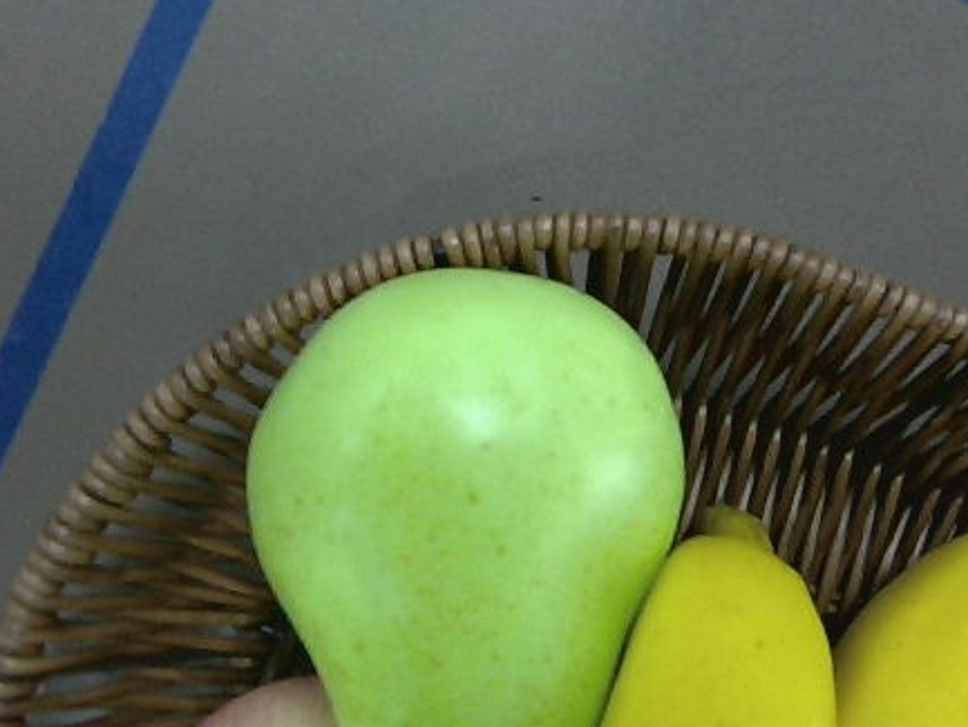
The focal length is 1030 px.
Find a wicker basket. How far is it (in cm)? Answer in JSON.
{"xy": [875, 417], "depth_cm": 20.8}
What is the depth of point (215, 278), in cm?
21.7
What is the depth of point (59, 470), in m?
0.219
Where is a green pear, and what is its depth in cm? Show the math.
Location: (466, 461)
Edges: (248, 479), (626, 628)
Span in the image = sqrt((626 - 248)**2 + (628 - 479)**2) = 406 px
True span ~ 6.4 cm
Depth = focal length * true span / span in the image = 1030 * 6.4 / 406 = 16.2 cm
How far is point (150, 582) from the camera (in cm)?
19.2
